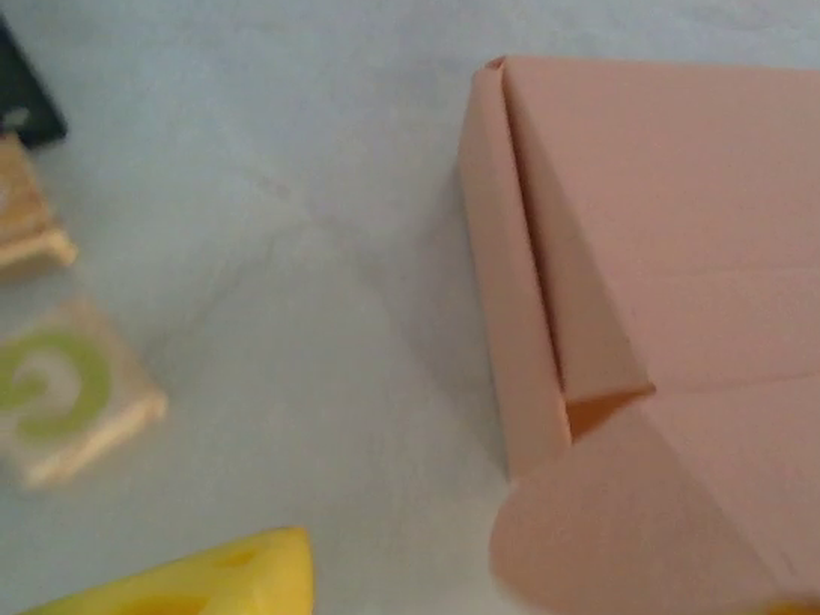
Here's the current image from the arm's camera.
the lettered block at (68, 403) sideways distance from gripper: 0.086 metres to the left
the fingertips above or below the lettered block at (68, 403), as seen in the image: below
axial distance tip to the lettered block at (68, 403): 0.037 metres
